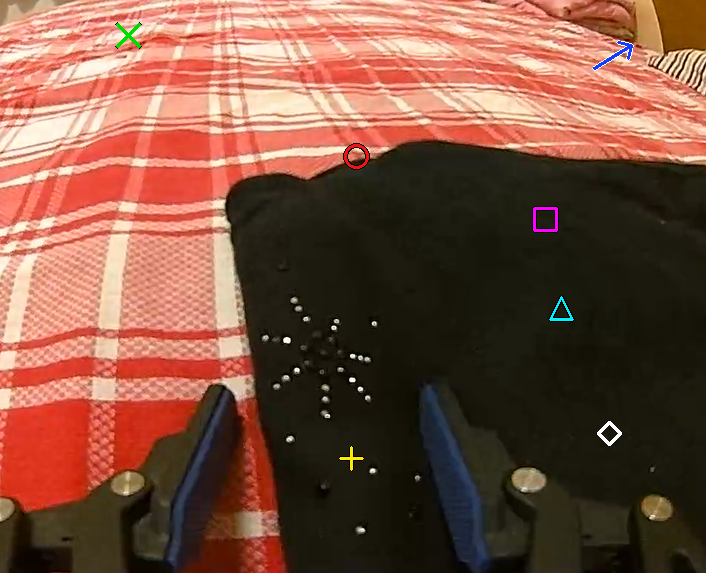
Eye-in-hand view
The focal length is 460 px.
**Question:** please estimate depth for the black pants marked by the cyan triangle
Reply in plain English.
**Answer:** 0.127 m, roughly.

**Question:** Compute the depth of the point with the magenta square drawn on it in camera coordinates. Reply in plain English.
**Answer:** Estimated at 0.147 m.

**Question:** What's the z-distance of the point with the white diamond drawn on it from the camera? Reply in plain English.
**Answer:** Depth: 0.106 m.

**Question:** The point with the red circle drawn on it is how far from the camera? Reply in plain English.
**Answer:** 0.227 m.

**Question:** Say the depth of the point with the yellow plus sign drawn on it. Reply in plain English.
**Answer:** Roughly 0.104 m from the viewpoint.

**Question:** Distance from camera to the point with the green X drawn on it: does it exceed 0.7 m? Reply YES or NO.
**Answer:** NO

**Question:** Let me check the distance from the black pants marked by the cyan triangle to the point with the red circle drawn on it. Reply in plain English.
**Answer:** Best guess: 0.138 m.

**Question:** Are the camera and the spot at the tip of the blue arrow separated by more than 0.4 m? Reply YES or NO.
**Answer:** YES

